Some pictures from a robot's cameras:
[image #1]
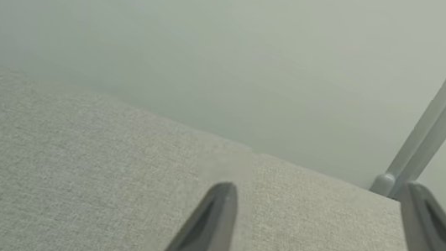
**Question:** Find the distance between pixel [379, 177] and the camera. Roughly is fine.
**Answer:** 30in.

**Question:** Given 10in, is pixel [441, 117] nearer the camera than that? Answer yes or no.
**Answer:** No.

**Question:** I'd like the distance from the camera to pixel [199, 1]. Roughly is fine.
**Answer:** 27in.

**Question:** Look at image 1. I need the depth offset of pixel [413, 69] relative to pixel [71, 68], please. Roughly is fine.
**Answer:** -4in.

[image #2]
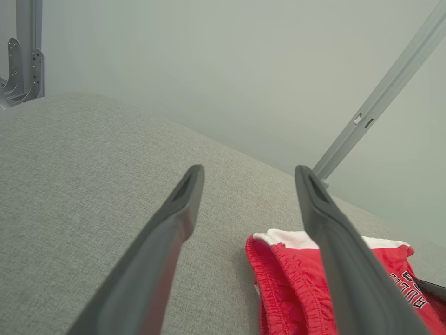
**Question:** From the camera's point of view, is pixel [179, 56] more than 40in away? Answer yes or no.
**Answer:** No.

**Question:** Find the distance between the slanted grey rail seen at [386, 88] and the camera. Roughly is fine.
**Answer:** 24in.

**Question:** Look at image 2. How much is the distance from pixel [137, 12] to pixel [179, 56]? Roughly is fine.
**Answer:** 6in.

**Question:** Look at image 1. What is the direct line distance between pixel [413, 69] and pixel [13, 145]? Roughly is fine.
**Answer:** 23in.

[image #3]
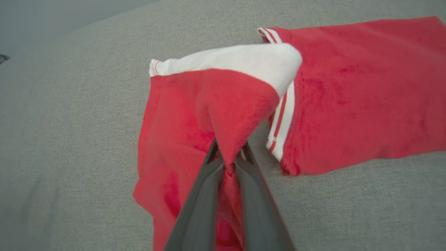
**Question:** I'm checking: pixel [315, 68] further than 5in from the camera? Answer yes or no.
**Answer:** Yes.

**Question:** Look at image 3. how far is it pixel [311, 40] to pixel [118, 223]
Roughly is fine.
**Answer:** 12in.

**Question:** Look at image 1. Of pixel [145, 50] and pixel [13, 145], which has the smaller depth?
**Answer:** Pixel [13, 145].

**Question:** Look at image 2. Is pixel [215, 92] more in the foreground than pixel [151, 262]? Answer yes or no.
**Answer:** No.

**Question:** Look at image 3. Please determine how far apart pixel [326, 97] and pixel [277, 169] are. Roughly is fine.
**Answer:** 3in.

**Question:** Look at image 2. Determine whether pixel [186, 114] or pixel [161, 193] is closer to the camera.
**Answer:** Pixel [161, 193].

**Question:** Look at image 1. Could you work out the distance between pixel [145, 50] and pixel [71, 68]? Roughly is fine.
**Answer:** 5in.

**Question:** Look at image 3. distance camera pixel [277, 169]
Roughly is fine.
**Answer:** 7in.

